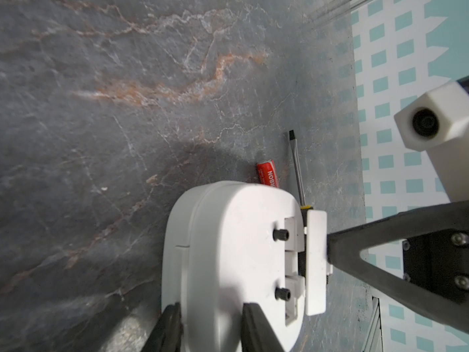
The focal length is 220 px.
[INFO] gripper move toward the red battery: Right by 4.7 centimeters, up by 2.4 centimeters, forward by 10.7 centimeters.
